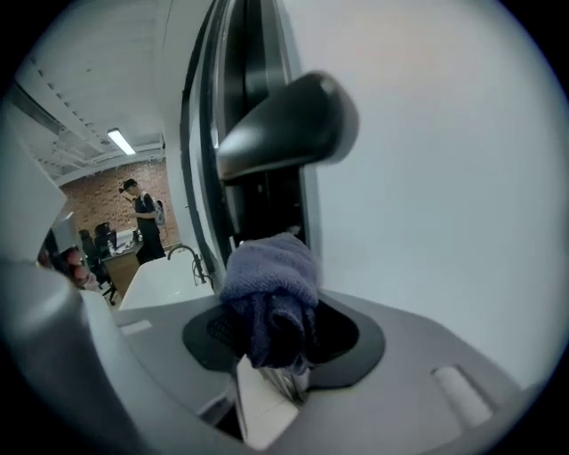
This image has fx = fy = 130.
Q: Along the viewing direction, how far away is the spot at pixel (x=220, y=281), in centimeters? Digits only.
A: 152.6
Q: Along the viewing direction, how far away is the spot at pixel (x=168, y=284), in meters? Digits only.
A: 1.204
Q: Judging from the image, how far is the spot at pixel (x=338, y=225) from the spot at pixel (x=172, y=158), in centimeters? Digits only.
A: 295.3
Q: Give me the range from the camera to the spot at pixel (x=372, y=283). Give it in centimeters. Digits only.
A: 8.6
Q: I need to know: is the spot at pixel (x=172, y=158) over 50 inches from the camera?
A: yep
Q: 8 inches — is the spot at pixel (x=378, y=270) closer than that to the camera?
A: yep
